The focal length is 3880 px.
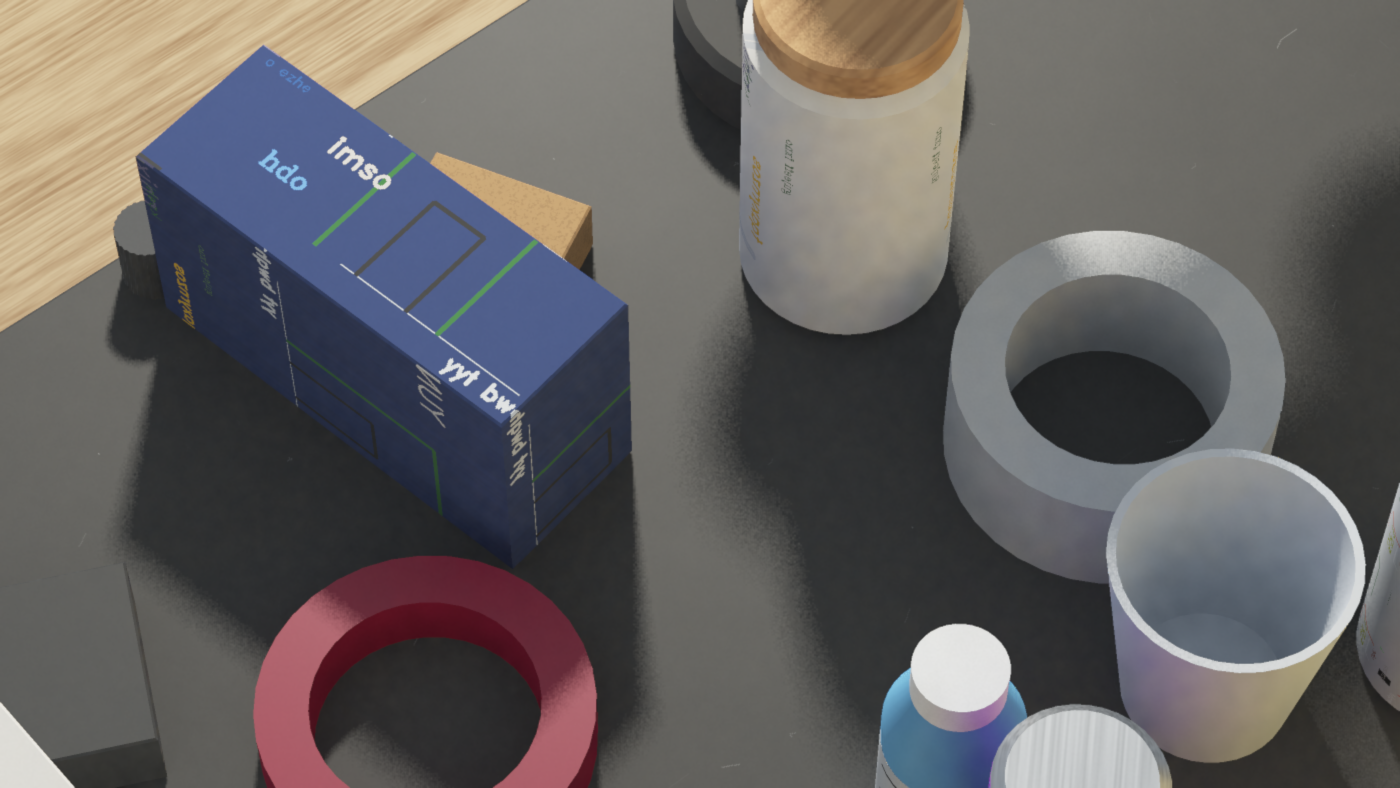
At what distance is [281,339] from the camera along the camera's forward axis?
131.7 centimetres

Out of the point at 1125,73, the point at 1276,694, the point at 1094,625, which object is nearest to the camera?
the point at 1276,694

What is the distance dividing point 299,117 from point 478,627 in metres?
0.18

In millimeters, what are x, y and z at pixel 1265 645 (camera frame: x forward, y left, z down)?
(1297, -189, 84)

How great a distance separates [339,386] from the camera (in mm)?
1310

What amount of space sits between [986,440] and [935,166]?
3.67 inches

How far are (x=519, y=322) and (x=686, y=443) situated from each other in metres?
0.11

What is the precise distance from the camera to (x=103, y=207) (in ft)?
7.00

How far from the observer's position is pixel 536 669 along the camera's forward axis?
1.27 m

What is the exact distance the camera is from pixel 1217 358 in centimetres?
132.1

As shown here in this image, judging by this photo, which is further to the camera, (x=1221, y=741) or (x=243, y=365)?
(x=243, y=365)

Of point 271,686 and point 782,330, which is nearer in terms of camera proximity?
point 271,686

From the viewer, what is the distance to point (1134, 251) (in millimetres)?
1328

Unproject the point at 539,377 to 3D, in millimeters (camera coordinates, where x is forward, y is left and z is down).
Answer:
(1248, 52, -5)

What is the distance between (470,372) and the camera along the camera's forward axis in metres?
1.25

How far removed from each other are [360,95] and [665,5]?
2.461 ft

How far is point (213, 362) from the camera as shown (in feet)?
4.46

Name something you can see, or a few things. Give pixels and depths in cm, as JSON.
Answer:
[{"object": "box", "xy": [390, 304], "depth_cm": 126.3}]
